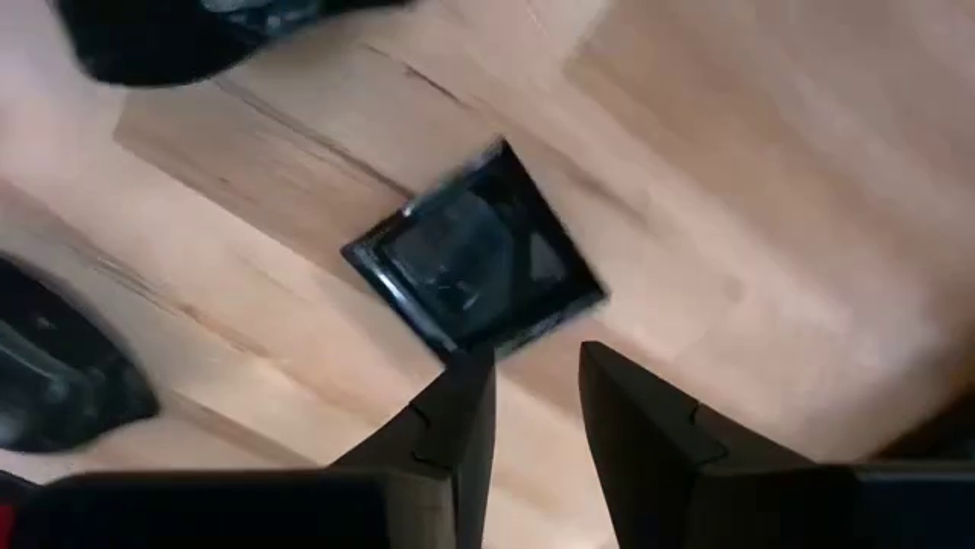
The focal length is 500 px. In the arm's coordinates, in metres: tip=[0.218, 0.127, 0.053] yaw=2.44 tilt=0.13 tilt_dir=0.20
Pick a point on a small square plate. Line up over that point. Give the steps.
Small square plate: at (473, 263)
Spot straight below the gripper: (546, 255)
Gap right in the picture ≈ -0.023 m
Gap up in the picture ≈ -0.004 m
Picture right, in the arm's axes = (cos(yaw), sin(yaw)) = (cos(2.44), sin(2.44)) = (-0.764, 0.645)
Picture up, in the arm's axes = (-sin(yaw), cos(yaw)) = (-0.645, -0.764)
Move = gap right * picture right + gap up * picture up = -0.023 * (-0.764, 0.645) + (-0.004) * (-0.645, -0.764) = (0.020, -0.012) m
Target = tip + move = (0.218, 0.127) + (0.020, -0.012) = (0.238, 0.115) m
Distance to move = sqrt(0.020^2 + (-0.012)^2) = 0.023 m
Lined up before moving (within 0.02 m)? 0.023 >= 0.02, so no
